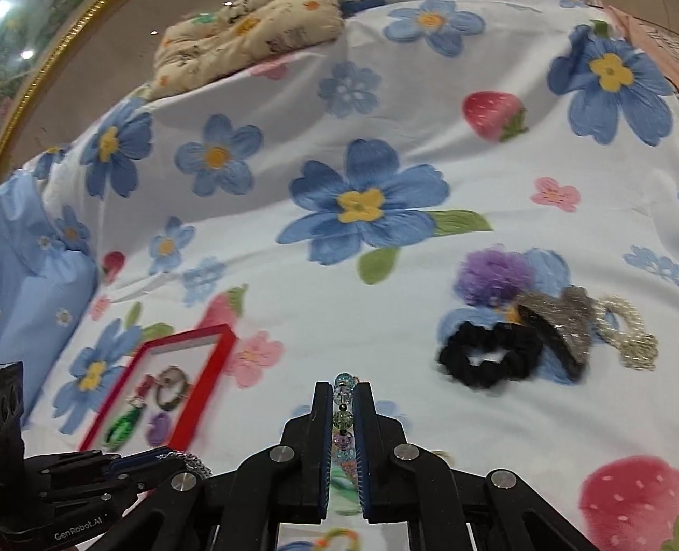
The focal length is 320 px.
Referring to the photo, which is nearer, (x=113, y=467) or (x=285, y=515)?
(x=285, y=515)

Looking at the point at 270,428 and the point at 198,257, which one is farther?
the point at 198,257

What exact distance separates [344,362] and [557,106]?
53.4 centimetres

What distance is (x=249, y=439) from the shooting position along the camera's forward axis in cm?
26.5

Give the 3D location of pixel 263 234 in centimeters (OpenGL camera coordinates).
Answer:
(-13.7, 7.5, -56.1)

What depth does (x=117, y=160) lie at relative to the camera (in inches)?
22.01

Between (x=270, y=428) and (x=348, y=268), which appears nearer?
(x=270, y=428)

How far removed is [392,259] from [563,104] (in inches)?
16.39

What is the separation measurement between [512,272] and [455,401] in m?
0.140

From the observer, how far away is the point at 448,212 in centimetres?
43.7

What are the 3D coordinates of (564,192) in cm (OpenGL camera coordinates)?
(33.7, 13.5, -38.5)

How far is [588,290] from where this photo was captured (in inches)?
10.11

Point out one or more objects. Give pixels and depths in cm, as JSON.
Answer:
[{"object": "black scrunchie", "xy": [488, 355], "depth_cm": 24.0}]

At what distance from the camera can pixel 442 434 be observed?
209mm

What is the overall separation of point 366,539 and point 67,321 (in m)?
0.864

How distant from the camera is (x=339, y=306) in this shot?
0.368 metres

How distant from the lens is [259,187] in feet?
1.886

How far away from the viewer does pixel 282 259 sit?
0.484 meters
